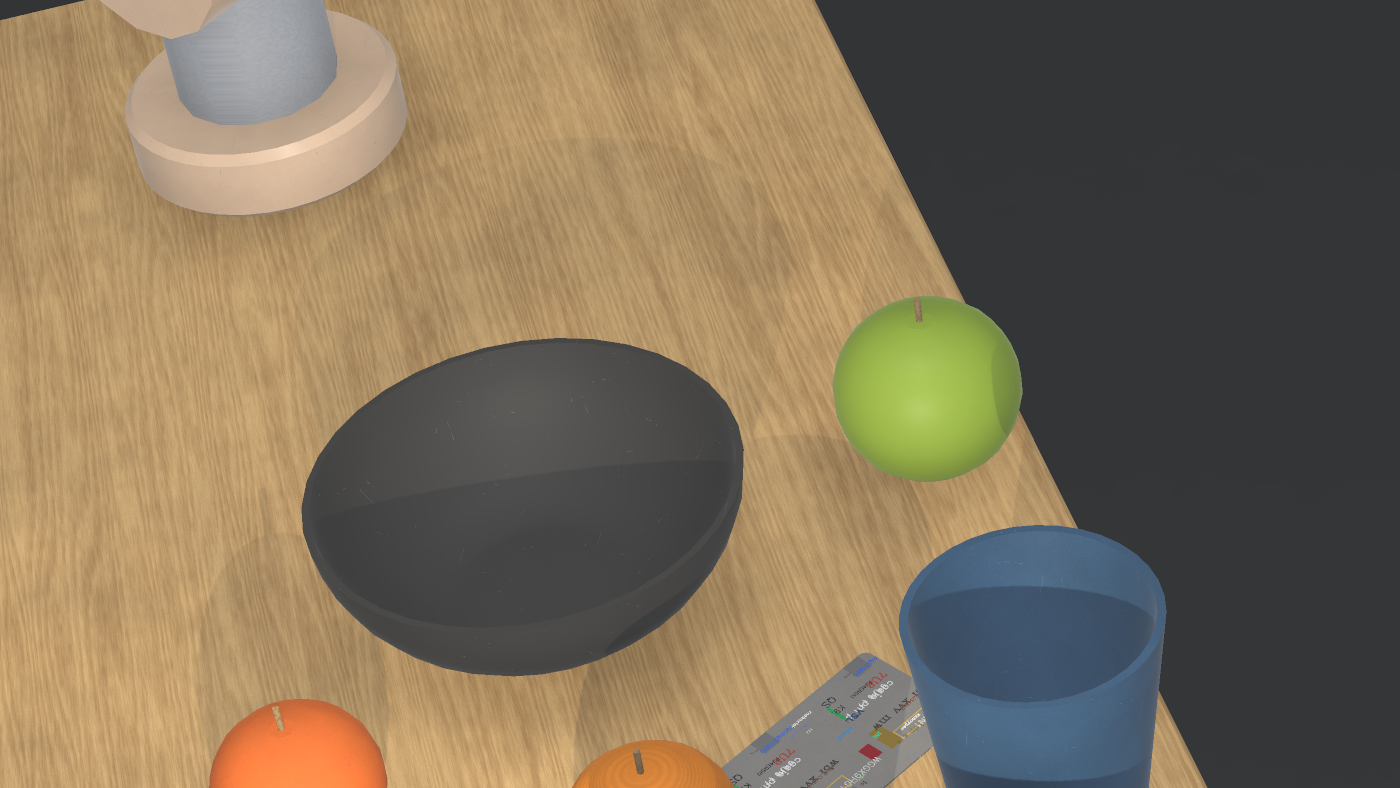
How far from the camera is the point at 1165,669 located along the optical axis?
8.277 feet

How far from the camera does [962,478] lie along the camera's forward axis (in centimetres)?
135.2

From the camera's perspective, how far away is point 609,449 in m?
1.364

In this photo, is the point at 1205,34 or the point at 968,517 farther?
the point at 1205,34

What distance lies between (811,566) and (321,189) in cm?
35.4

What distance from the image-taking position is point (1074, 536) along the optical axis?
1153 millimetres

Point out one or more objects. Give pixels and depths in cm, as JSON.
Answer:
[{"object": "card", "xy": [841, 734], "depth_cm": 125.0}]

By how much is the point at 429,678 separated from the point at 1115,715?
1.020 feet

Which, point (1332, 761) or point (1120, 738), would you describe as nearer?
point (1120, 738)

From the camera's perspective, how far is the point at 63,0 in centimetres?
348.2

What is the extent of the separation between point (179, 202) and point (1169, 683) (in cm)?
115.4

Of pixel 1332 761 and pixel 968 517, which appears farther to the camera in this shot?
pixel 1332 761

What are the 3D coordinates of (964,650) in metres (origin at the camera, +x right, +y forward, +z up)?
(0.091, 1.173, -0.089)

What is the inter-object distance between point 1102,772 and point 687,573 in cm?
19.8

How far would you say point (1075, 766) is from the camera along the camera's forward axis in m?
1.114

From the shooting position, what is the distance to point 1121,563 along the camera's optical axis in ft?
3.754

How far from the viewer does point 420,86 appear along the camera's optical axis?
162.5 centimetres

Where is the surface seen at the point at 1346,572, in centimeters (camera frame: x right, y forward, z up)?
(49.0, 257.7, -13.5)
